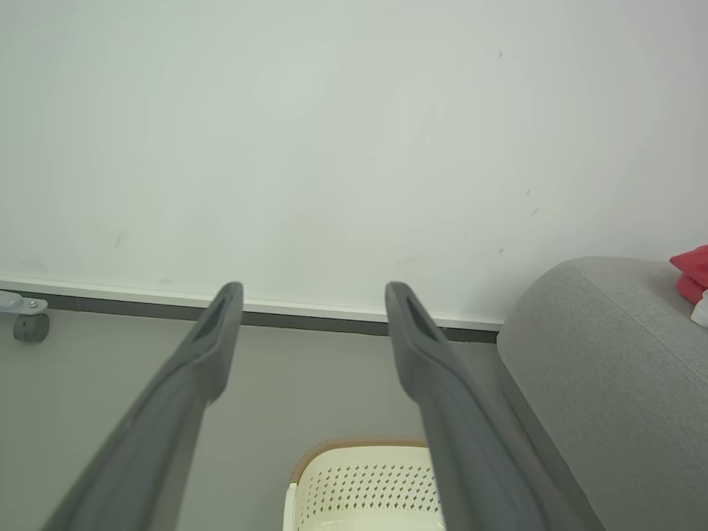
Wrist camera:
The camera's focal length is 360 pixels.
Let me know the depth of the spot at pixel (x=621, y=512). Somewhere near 44.9 centimetres.
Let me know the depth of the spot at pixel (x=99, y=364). Somewhere near 58.4 centimetres.
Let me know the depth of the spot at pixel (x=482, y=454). Somewhere near 6.5 centimetres.
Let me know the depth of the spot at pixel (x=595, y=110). Somewhere near 64.6 centimetres.
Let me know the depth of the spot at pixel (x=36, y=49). Somewhere near 45.4 centimetres.
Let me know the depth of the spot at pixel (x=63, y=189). Somewhere near 55.3 centimetres.
